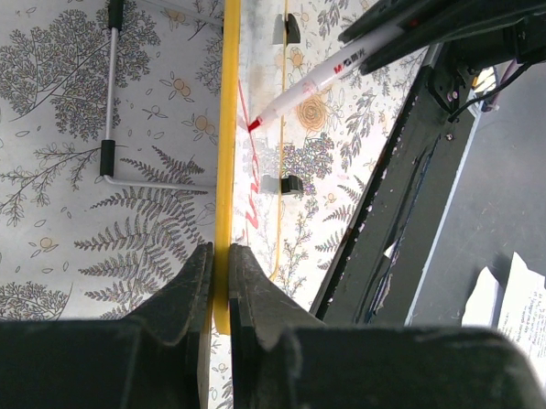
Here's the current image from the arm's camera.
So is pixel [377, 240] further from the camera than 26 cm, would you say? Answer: yes
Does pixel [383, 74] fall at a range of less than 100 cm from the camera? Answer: yes
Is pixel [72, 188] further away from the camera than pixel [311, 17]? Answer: no
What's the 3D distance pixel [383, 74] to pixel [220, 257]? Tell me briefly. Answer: Close to 42.3 cm.
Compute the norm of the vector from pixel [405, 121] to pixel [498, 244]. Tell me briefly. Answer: About 26.6 cm apart.
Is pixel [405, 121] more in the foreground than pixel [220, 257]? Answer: no
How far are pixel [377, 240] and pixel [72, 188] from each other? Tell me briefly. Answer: Somewhere around 33.0 cm.
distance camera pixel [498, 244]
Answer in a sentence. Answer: The depth is 62.2 cm.
